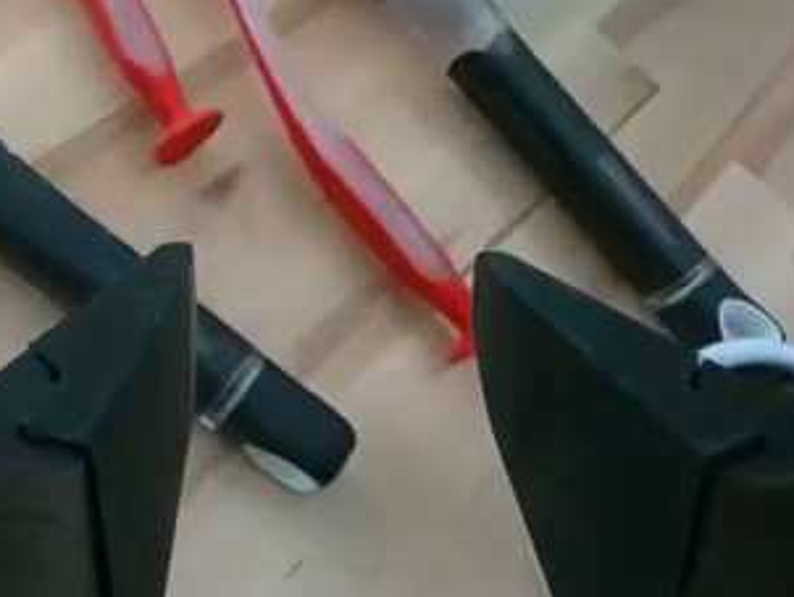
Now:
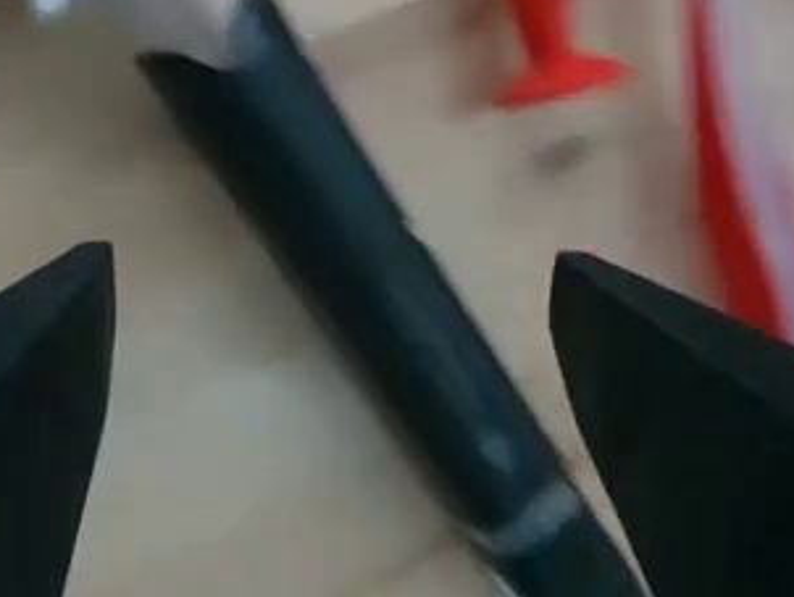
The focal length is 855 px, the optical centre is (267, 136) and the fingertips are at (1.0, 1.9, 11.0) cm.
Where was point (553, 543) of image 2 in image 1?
[249, 391]
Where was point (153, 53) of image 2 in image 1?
out of view
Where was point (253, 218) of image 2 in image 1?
[22, 271]
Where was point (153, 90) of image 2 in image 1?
out of view
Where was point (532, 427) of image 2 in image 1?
[223, 328]
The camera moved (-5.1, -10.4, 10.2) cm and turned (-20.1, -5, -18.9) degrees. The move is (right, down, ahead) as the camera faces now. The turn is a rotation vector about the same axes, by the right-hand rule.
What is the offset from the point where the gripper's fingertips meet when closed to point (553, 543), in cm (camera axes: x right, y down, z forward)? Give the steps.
In image 1: (249, 391)
Lens distortion: small
With the camera's turn undone = (249, 391) rotated by (20.1, 5, 18.9) degrees = (292, 82)
Shift in y = 82 − 543 = -461 px
Pixels from centre = 82 − 136 = -54 px
Depth = (focal length × move down − pixels from centre × move ahead) / shift = (855 × (-10.4) − (-54) × 10.2) / (-461) = (-8892 − (-550.8)) / (-461) = -8341.2 / (-461) = 18.1 cm
Right of the camera = (x − centre x) × depth / focal length = (553 − 267) × 18.1 / 855 = 6.1 cm
Down from the camera = (y − centre y) × depth / focal length = (543 − 136) × 18.1 / 855 = 8.6 cm
Offset = (right, down, depth) − fingertips = (6.1, 8.6, 18.1) − (1.0, 1.9, 11.0) = (5.1, 6.7, 7.1) cm
Is that point where the fingertips would close? no
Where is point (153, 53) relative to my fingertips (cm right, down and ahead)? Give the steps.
In image 1: out of view, so can't triangulate
Depth ≈ 18.1 cm
Right of the camera = (x − centre x) × depth / focal length = (153 − 267) × 18.1 / 855 = -2.4 cm
Down from the camera = (y − centre y) × depth / focal length = (53 − 136) × 18.1 / 855 = -1.8 cm
Offset = (right, down, depth) − fingertips = (-2.4, -1.8, 18.1) − (1.0, 1.9, 11.0) = (-3.4, -3.7, 7.1) cm
Is that point where the fingertips would close? no
